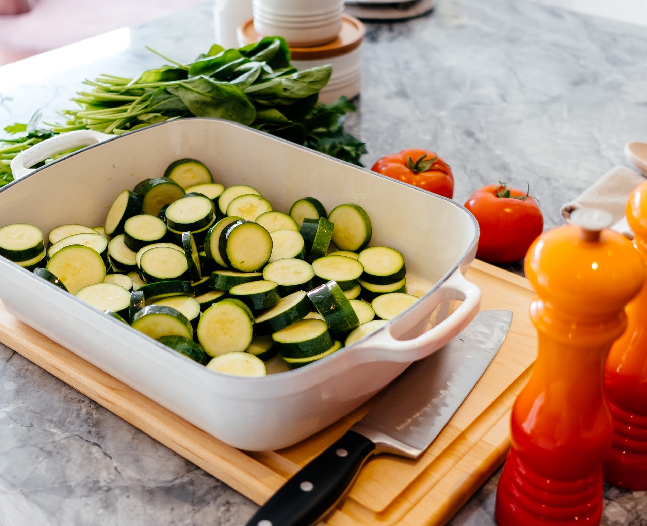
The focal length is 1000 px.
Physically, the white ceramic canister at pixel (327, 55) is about 14.6 cm in length.
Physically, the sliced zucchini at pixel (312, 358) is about 4.0 cm in length.
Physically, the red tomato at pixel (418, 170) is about 7.4 cm in length.
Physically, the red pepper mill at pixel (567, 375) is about 19.0 cm in length.
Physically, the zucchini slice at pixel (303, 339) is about 3.9 cm in length.
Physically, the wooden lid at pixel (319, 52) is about 13.1 cm in length.
